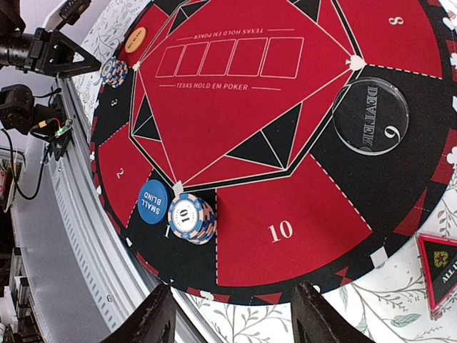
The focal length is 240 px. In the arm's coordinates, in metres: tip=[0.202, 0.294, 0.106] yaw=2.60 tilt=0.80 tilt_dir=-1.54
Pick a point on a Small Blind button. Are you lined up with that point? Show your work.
Small Blind button: pixel (153, 202)
Where the gripper would land if it went straight down: (292, 258)
Offset right in the picture: about -0.145 m
Offset up in the picture: about 0.051 m
Picture right, in the arm's axes = (cos(yaw), sin(yaw)) = (cos(2.60), sin(2.60)) = (-0.857, 0.516)
Picture up, in the arm's axes = (-sin(yaw), cos(yaw)) = (-0.516, -0.857)
Move = offset right * picture right + offset up * picture up = -0.145 * (-0.857, 0.516) + 0.051 * (-0.516, -0.857) = (0.098, -0.119) m
Goal = tip + move = (0.202, 0.294) + (0.098, -0.119) = (0.300, 0.175) m
Length of the move = sqrt(0.098^2 + (-0.119)^2) = 0.154 m
Lined up (within 0.02 m)? 0.154 >= 0.02, so no
